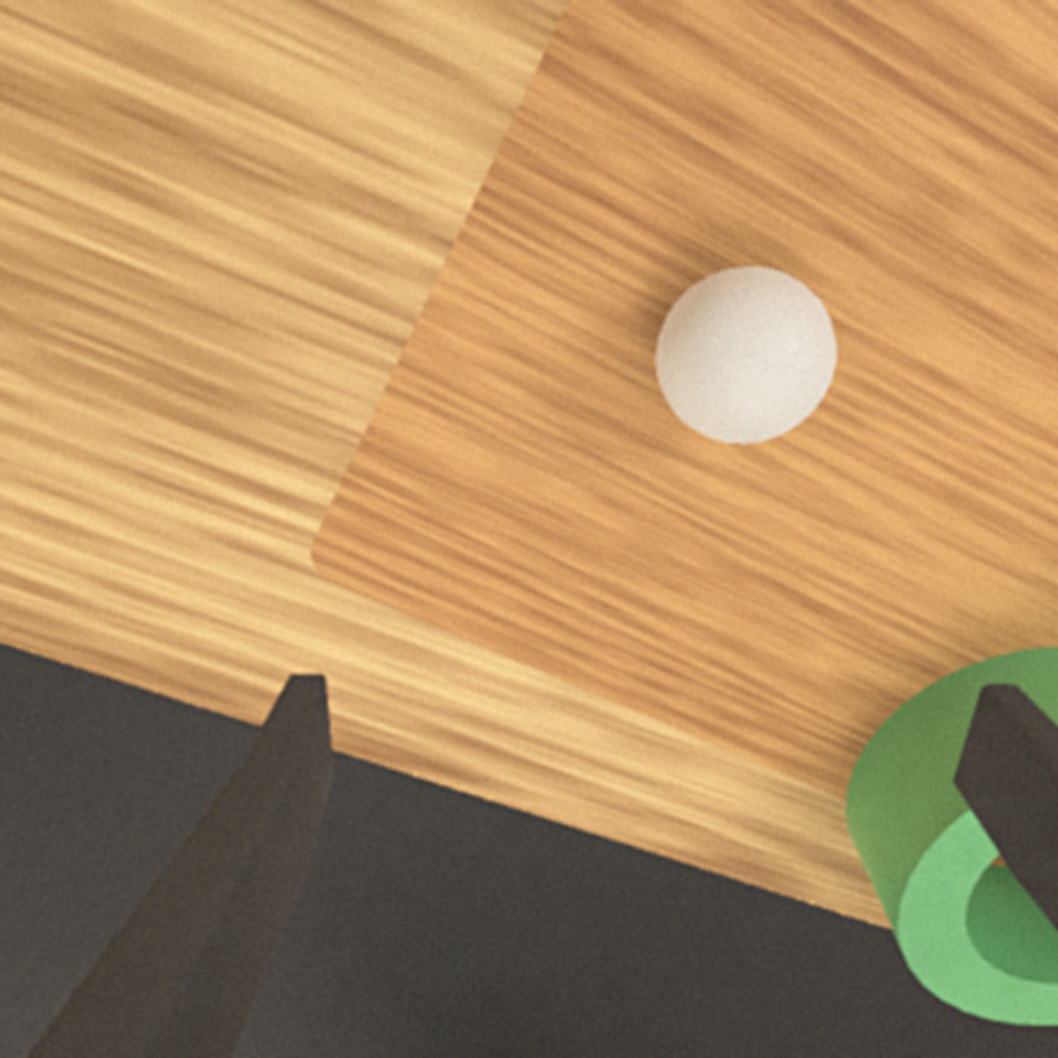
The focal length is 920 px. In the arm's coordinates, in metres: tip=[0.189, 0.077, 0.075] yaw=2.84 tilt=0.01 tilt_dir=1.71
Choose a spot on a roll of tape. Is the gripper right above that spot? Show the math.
Roll of tape: pixel (948, 847)
Going straight down, the gripper lands at: (567, 368)
Offset right in the image ~ 0.113 m
Offset up in the image ~ -0.126 m
Image right, in the arm's axes = (cos(yaw), sin(yaw)) = (cos(2.84), sin(2.84)) = (-0.955, 0.297)
Image up, in the arm's axes = (-sin(yaw), cos(yaw)) = (-0.297, -0.955)
Move = offset right * image right + offset up * image up = 0.113 * (-0.955, 0.297) + (-0.126) * (-0.297, -0.955) = (-0.070, 0.154) m
Target = tip + move = (0.189, 0.077) + (-0.070, 0.154) = (0.119, 0.231) m
Distance to move = sqrt((-0.070)**2 + 0.154**2) = 0.169 m
Lined up (within 0.02 m)? 0.169 >= 0.02, so no
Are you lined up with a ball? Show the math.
Ball: pixel (746, 355)
Going straight down, the gripper lands at: (567, 368)
Offset right in the image ~ 0.036 m
Offset up in the image ~ 0.015 m
Image right, in the arm's axes = (cos(yaw), sin(yaw)) = (cos(2.84), sin(2.84)) = (-0.955, 0.297)
Image up, in the arm's axes = (-sin(yaw), cos(yaw)) = (-0.297, -0.955)
Move = offset right * image right + offset up * image up = 0.036 * (-0.955, 0.297) + 0.015 * (-0.297, -0.955) = (-0.039, -0.004) m
Target = tip + move = (0.189, 0.077) + (-0.039, -0.004) = (0.150, 0.073) m
Distance to move = sqrt((-0.039)**2 + (-0.004)**2) = 0.039 m
Lined up (within 0.02 m)? 0.039 >= 0.02, so no
